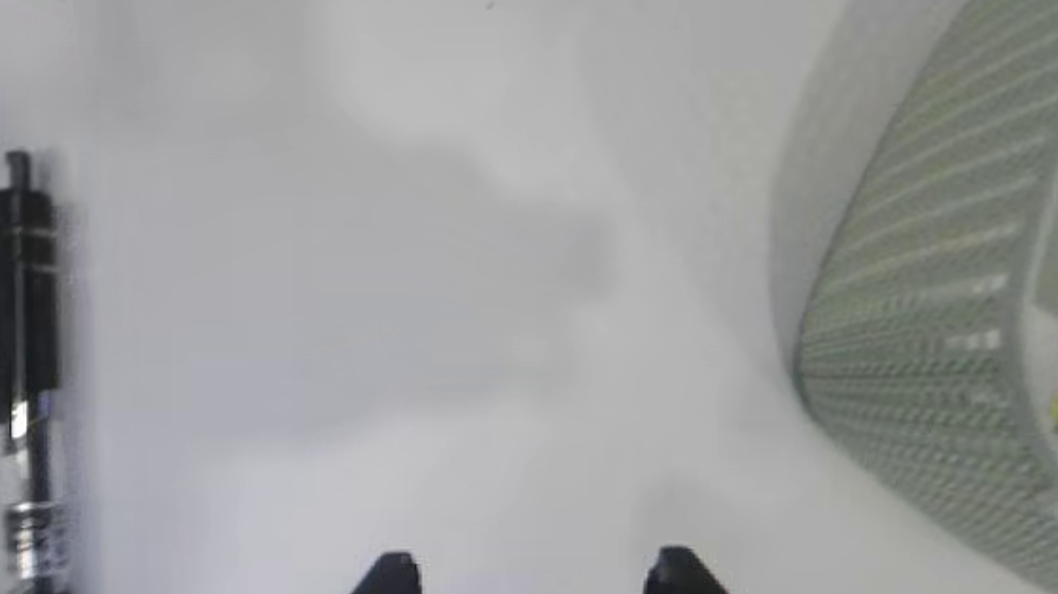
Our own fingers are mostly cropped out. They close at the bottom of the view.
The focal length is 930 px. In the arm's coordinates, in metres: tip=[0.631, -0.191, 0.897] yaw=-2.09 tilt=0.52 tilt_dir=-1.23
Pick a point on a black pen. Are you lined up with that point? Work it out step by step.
Black pen: pixel (12, 227)
Spot straight below the gripper: (364, 472)
Error right in the image ≈ -0.072 m
Error up in the image ≈ 0.055 m
Image right, in the arm's axes = (cos(yaw), sin(yaw)) = (cos(-2.09), sin(-2.09)) = (-0.496, -0.868)
Image up, in the arm's axes = (-sin(yaw), cos(yaw)) = (0.868, -0.496)
Move = error right × image right + error up × image up = -0.072 × (-0.496, -0.868) + 0.055 × (0.868, -0.496) = (0.083, 0.035) m
New position = tip + move = (0.631, -0.191) + (0.083, 0.035) = (0.714, -0.156) m
Length of the move = √(0.083² + 0.035²) = 0.090 m
Lined up (within 0.02 m)? 0.090 ≥ 0.02, so no
